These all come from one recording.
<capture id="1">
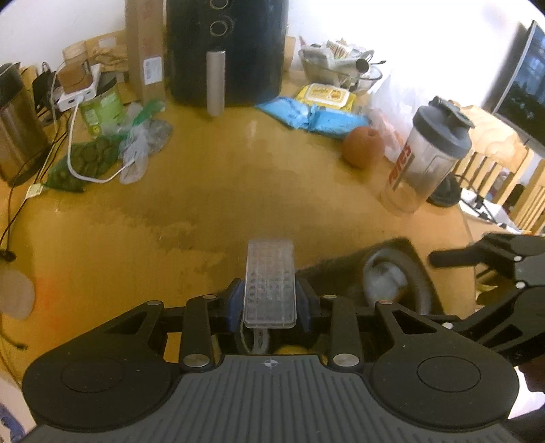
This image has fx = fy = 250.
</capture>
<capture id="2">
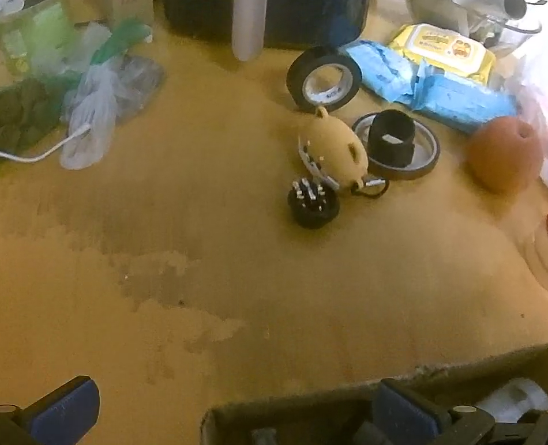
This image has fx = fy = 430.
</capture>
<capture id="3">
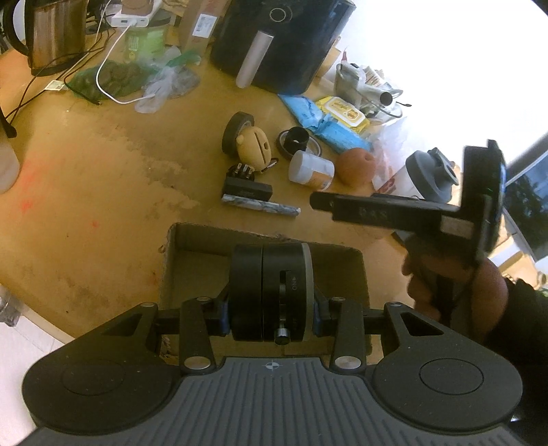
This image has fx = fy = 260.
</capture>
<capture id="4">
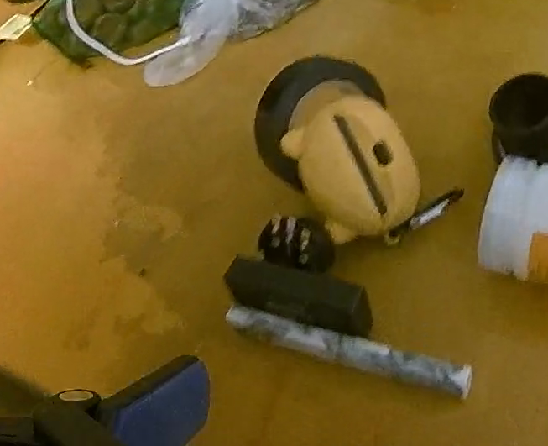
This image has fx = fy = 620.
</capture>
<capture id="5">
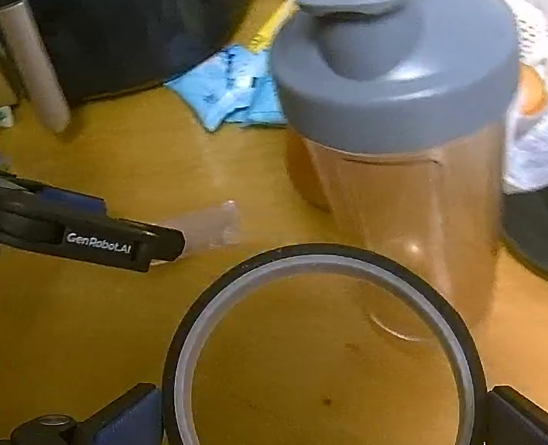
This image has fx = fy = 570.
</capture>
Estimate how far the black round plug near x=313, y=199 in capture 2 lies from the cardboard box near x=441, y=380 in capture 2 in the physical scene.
0.175 m

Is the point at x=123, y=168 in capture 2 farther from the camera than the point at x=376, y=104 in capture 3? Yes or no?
no

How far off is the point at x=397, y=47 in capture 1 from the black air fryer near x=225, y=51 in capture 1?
0.631 m

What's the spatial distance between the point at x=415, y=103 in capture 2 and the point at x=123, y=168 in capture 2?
0.316 m

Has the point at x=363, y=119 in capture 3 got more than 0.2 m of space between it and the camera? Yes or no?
yes

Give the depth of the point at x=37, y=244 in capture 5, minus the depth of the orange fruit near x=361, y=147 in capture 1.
-0.141 m

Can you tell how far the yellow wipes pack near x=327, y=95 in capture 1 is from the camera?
0.514 m

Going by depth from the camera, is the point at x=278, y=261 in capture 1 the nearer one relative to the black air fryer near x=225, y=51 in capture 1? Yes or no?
yes

